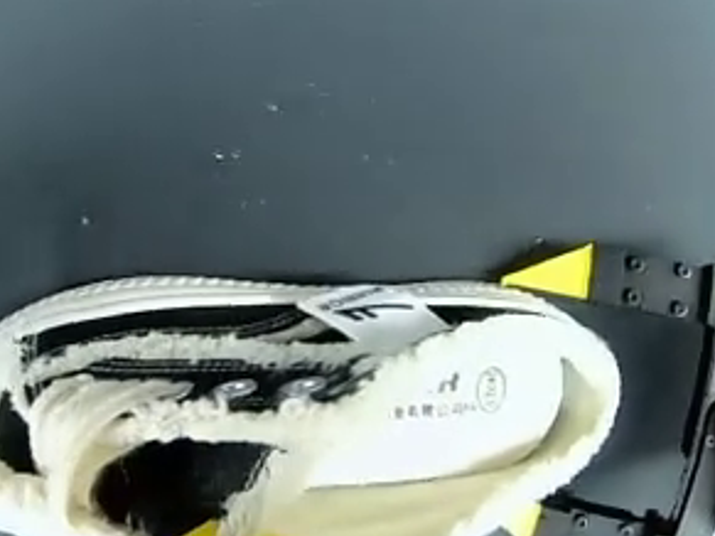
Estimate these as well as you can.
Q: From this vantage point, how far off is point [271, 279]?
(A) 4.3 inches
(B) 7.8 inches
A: B
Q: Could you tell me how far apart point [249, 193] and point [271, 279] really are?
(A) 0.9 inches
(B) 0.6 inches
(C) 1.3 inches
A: C
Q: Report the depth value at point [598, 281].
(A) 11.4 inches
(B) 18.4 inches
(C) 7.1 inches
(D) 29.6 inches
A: C
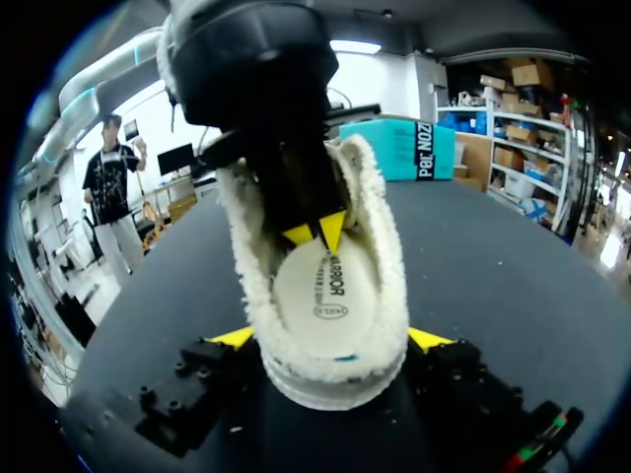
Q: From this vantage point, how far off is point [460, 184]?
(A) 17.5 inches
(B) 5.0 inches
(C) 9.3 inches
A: A
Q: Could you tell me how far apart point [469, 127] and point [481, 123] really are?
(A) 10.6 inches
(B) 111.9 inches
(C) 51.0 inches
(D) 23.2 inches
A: A
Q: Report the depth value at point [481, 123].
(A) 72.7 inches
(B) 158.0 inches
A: A
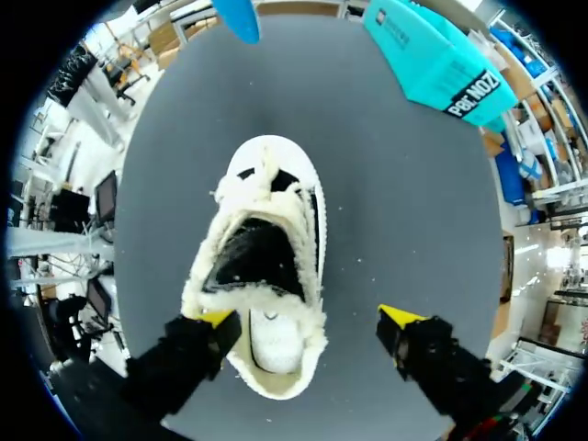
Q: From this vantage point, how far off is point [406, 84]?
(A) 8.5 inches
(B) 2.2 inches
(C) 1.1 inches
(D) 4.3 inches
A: A
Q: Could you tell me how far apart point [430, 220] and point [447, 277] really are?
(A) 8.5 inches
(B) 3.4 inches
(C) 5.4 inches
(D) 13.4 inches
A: B
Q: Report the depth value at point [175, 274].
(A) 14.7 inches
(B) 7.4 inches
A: B
